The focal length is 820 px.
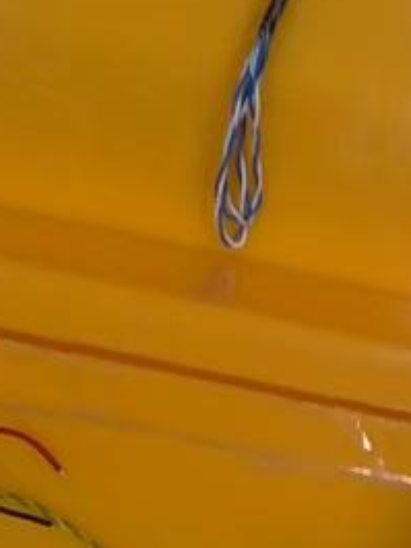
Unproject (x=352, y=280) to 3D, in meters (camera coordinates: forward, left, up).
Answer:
(0.251, -0.044, -0.002)

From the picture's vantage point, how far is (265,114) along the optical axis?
240 mm

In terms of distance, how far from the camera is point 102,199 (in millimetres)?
239

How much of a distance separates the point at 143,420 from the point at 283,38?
119mm

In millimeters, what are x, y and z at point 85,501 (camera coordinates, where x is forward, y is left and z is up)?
(252, 38, -72)

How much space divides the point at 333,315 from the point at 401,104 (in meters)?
0.07

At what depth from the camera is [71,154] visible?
0.24m

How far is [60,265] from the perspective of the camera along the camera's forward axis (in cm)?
18.6

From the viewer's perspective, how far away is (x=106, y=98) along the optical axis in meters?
0.23

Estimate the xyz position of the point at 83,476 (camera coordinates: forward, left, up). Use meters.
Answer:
(0.250, 0.038, -0.064)

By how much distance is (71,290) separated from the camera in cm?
17.9

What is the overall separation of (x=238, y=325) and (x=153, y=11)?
100 millimetres

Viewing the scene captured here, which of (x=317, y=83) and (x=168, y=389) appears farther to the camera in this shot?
(x=317, y=83)

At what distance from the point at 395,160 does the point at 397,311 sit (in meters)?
0.04

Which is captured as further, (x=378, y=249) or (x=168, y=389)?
(x=378, y=249)

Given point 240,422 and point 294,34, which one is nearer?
point 240,422

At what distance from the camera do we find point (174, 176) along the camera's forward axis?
0.24 metres

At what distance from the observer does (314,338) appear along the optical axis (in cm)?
18.6

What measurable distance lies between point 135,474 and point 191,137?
10.4 cm

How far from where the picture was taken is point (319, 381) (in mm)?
187

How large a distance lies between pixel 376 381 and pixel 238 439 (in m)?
0.03
